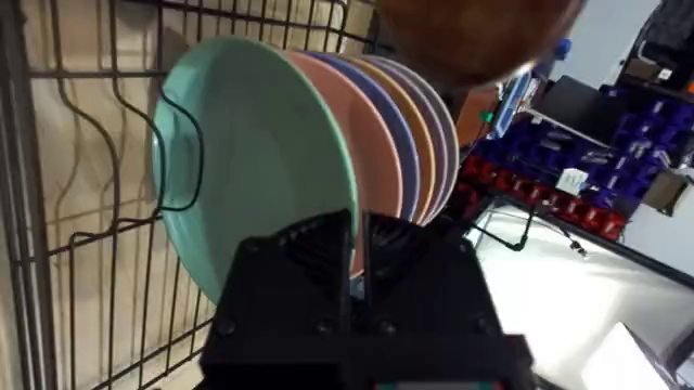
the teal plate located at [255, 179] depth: 24 centimeters
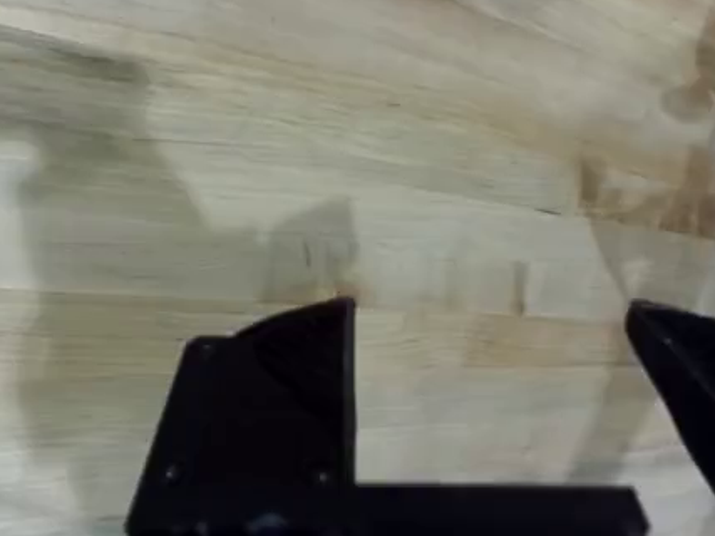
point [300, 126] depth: 40 centimeters
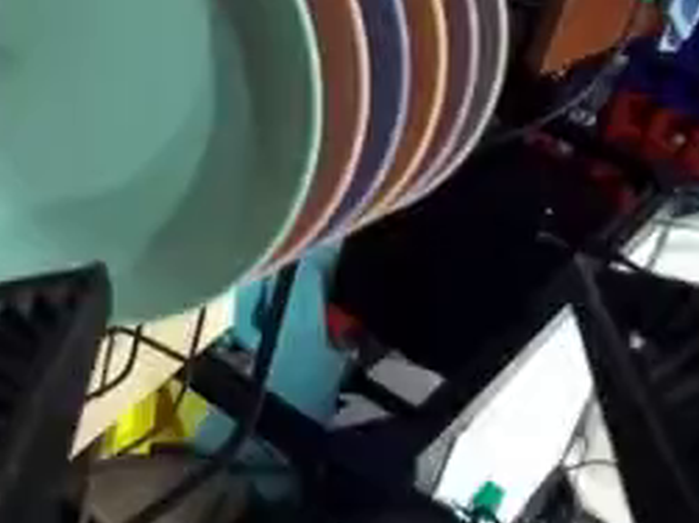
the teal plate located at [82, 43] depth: 32 centimeters
